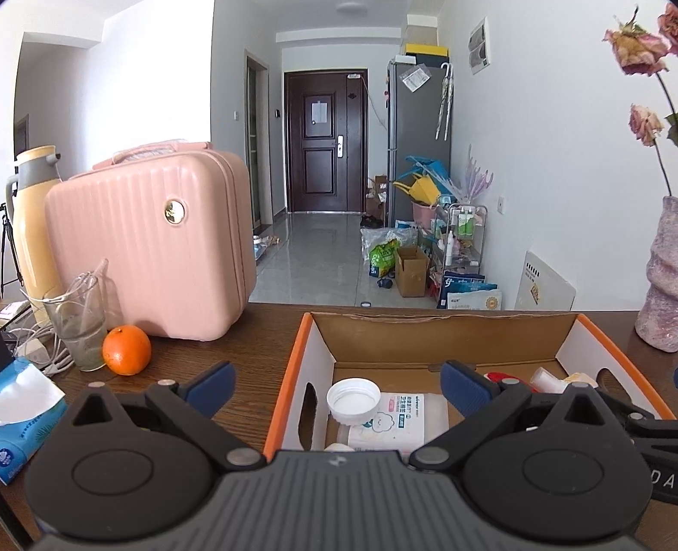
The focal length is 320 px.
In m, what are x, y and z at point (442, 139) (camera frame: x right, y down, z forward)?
(0.911, -1.206, 2.577)

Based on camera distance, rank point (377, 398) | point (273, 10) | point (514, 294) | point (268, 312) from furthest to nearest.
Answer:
point (273, 10)
point (514, 294)
point (268, 312)
point (377, 398)

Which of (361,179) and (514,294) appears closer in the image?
(514,294)

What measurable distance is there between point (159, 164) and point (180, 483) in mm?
331

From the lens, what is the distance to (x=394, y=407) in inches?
9.26

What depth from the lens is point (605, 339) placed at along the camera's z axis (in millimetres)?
254

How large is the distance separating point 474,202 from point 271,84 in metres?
3.08

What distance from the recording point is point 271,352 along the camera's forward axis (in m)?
0.38

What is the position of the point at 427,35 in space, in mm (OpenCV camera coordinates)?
(947, -2582, 2648)

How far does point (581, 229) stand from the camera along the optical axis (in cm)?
86.4

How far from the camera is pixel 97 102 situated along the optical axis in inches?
83.42

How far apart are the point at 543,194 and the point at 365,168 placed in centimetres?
347.3

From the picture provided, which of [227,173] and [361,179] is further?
[361,179]

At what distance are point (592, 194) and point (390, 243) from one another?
69.99 inches

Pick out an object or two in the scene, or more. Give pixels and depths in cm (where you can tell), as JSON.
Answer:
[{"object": "yellow thermos", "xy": [31, 220]}, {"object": "tissue pack", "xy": [23, 409]}, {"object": "orange-edged cardboard box", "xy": [297, 362], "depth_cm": 25.4}, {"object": "flat white cotton-swab pack", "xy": [396, 420], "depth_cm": 22.3}, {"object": "glass", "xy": [78, 328]}, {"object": "pink hard case", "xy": [151, 242], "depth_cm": 32.1}]

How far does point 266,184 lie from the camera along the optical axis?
3.76m

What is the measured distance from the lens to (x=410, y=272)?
6.935 feet

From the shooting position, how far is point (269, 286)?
7.895 feet
